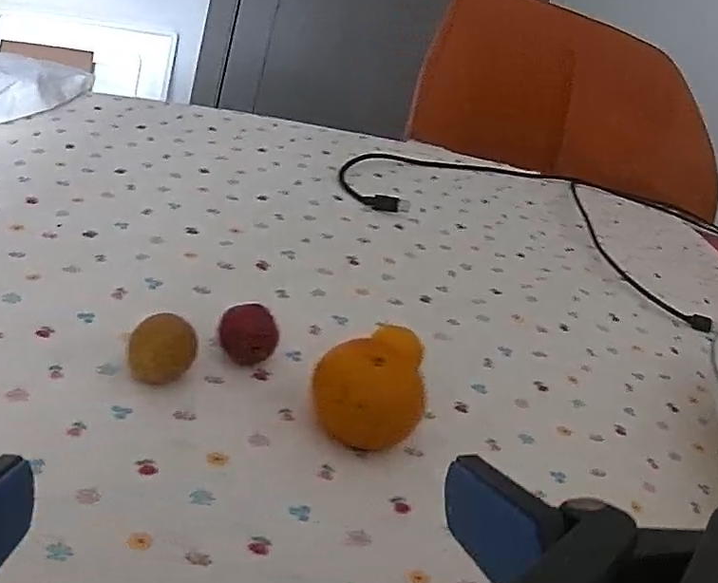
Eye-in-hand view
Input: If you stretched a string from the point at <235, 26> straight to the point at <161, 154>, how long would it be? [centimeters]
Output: 133.9 cm.
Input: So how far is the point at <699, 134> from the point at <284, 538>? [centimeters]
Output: 88.3 cm.
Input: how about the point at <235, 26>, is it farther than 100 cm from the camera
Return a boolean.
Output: True
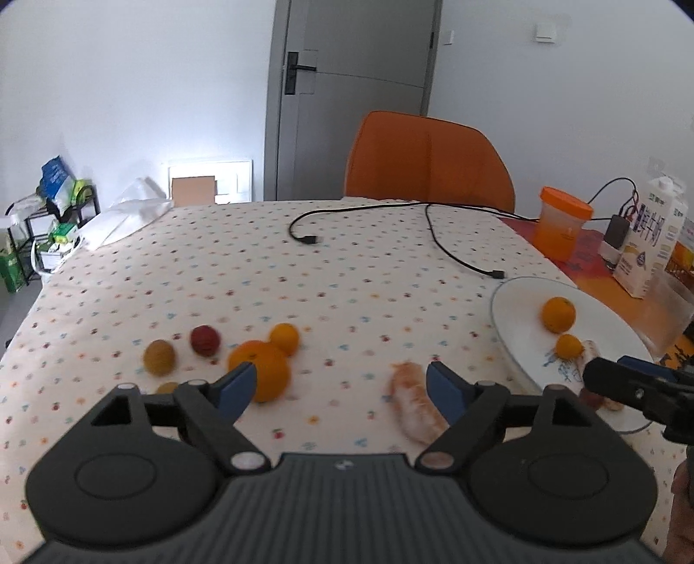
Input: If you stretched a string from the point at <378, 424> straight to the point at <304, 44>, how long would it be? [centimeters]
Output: 169.0 cm.
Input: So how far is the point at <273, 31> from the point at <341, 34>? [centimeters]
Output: 34.2 cm.
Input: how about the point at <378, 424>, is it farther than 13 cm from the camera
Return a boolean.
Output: True
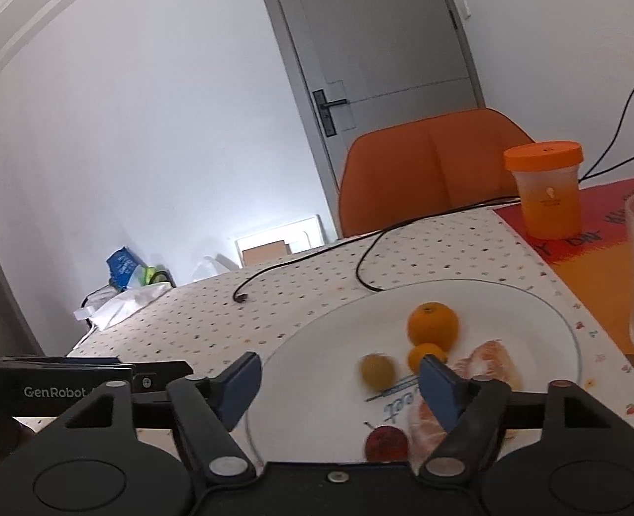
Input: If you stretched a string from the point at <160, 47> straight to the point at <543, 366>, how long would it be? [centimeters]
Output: 209.4 cm.
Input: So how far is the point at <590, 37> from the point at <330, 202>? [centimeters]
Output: 138.5 cm.
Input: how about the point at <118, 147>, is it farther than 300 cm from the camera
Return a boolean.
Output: False
